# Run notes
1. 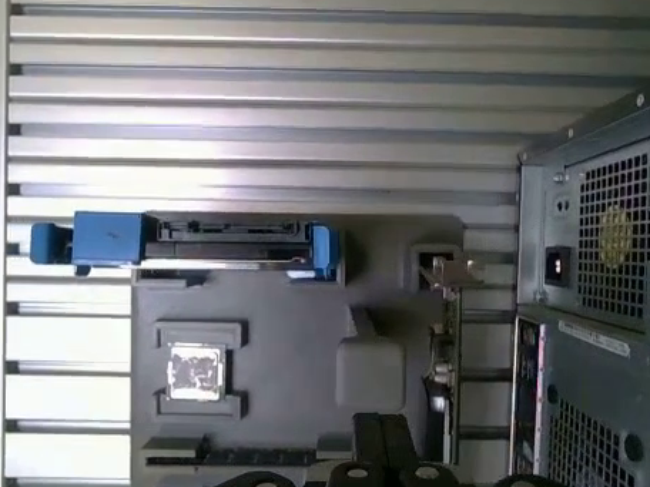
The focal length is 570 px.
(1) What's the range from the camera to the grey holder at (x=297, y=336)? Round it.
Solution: Around 37 cm
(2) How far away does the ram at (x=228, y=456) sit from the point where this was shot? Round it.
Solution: Around 36 cm
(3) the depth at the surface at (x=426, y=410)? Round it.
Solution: Around 30 cm
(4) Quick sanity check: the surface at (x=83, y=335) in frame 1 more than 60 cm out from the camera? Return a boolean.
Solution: False
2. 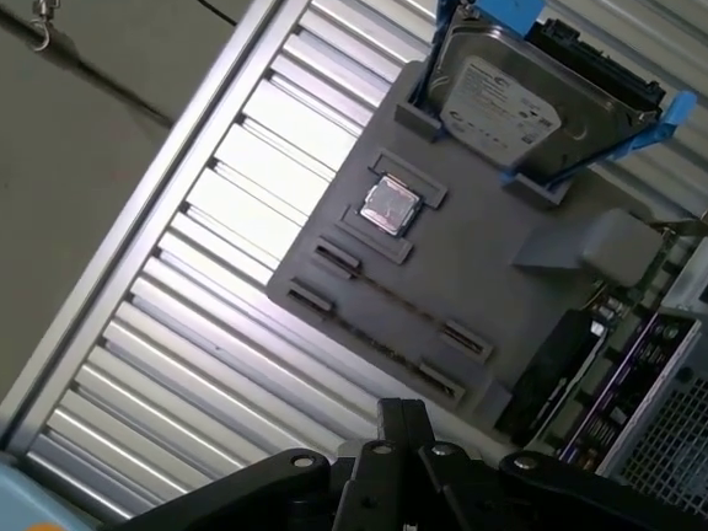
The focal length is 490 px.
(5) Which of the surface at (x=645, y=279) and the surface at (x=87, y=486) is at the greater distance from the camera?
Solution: The surface at (x=87, y=486)
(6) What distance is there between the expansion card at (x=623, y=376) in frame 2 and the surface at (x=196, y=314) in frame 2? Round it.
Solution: Around 31 cm
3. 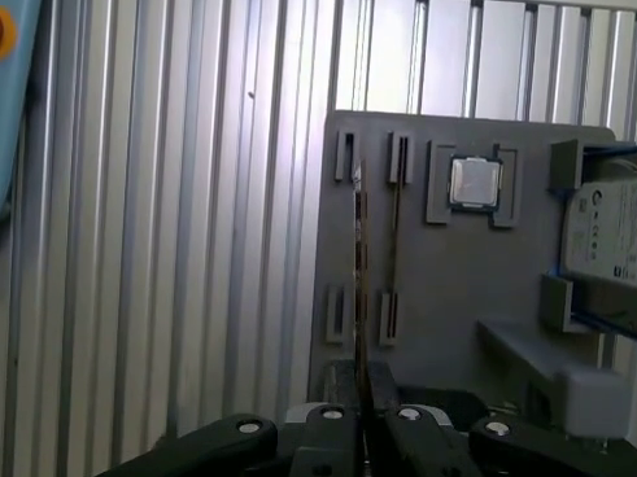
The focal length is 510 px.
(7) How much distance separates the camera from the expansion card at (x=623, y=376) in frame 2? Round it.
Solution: Around 34 cm
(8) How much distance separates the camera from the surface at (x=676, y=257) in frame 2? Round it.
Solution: Around 36 cm
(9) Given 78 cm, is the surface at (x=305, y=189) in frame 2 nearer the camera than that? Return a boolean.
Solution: True
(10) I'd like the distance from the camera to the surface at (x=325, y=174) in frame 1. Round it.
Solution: Around 37 cm
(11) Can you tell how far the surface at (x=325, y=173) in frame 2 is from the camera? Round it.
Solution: Around 36 cm
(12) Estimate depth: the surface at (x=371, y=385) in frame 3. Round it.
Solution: Around 14 cm
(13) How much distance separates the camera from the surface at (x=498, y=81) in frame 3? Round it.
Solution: Around 36 cm
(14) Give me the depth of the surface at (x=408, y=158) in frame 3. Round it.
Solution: Around 34 cm
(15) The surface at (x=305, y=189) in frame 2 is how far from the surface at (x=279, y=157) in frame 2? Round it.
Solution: Around 3 cm
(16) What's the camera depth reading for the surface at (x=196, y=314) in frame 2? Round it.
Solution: Around 37 cm
